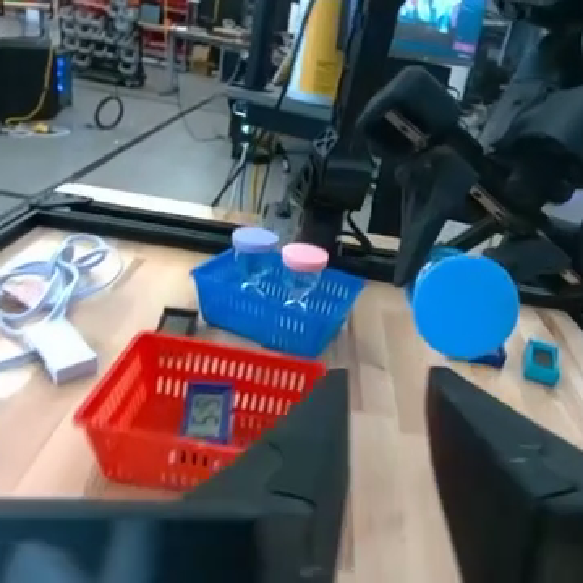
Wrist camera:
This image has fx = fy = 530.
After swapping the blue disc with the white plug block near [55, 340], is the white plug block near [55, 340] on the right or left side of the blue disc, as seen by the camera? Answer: Right.
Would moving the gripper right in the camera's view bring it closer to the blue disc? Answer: Yes.
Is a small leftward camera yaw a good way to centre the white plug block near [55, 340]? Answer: Yes.
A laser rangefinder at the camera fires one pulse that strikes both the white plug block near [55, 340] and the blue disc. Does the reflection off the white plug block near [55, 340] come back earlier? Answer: No.
